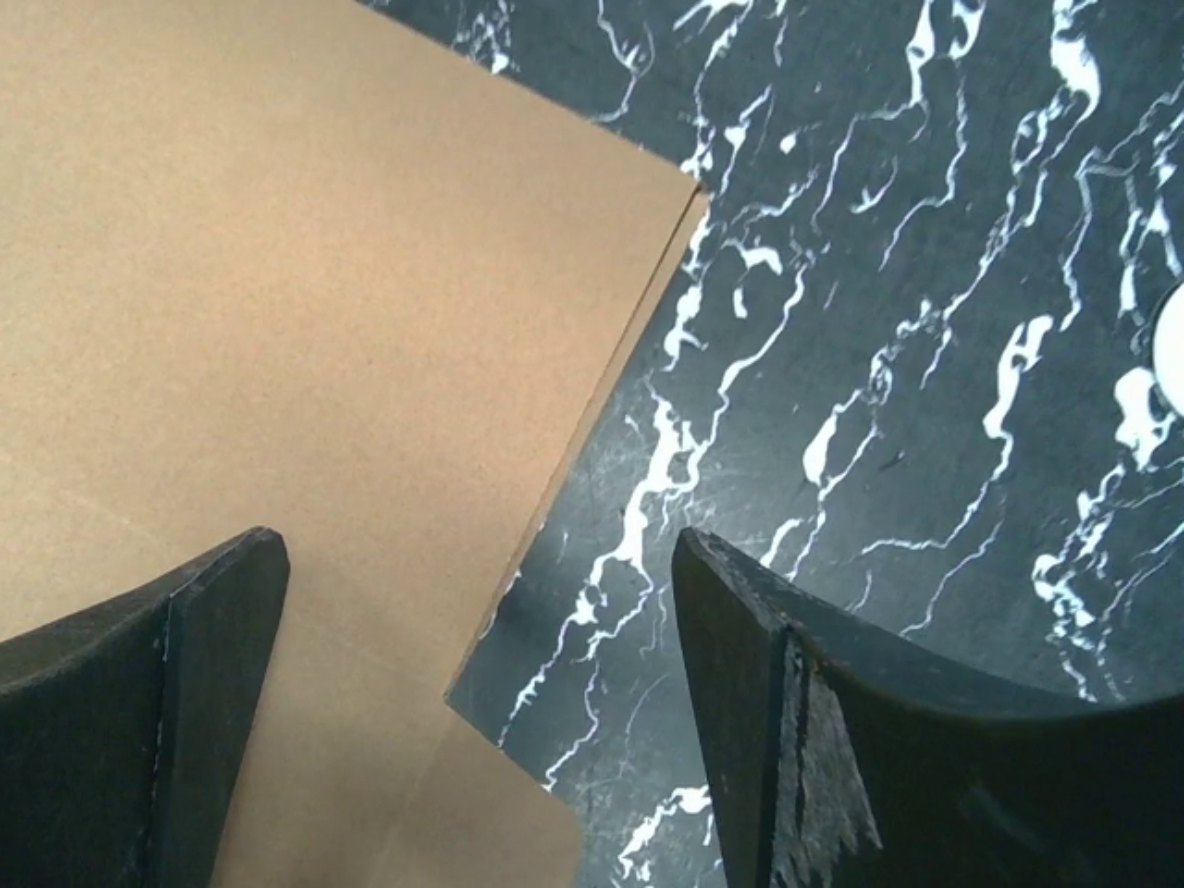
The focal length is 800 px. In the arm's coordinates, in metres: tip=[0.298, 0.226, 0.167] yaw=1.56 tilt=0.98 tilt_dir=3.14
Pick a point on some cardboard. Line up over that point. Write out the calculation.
Cardboard: pixel (195, 272)
Where the gripper would land: (476, 546)
Offset right in the image: about -0.060 m
Offset up in the image: about 0.057 m
Image right, in the arm's axes = (cos(yaw), sin(yaw)) = (cos(1.56), sin(1.56)) = (0.011, 1.000)
Image up, in the arm's axes = (-sin(yaw), cos(yaw)) = (-1.000, 0.011)
Move = offset right * image right + offset up * image up = -0.060 * (0.011, 1.000) + 0.057 * (-1.000, 0.011) = (-0.058, -0.059) m
Goal = tip + move = (0.298, 0.226) + (-0.058, -0.059) = (0.240, 0.167) m
Distance to move = sqrt((-0.058)^2 + (-0.059)^2) = 0.083 m
Lined up before the move (within 0.02 m)? 0.083 >= 0.02, so no
